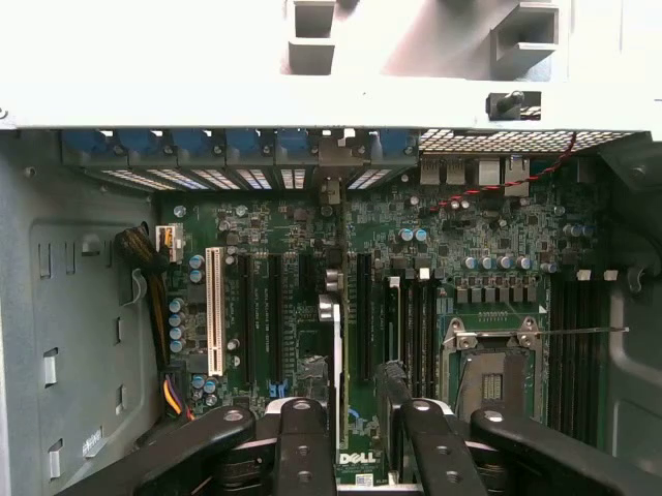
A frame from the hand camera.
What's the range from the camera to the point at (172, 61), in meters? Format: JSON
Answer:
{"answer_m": 0.285}
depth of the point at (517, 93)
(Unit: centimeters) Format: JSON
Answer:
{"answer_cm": 13.0}
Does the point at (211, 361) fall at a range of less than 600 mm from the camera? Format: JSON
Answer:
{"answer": true}
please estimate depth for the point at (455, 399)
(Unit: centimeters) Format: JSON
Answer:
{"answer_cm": 29.7}
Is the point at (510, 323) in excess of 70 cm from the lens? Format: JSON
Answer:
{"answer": false}
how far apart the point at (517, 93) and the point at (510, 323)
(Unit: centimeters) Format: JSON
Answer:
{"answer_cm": 21.0}
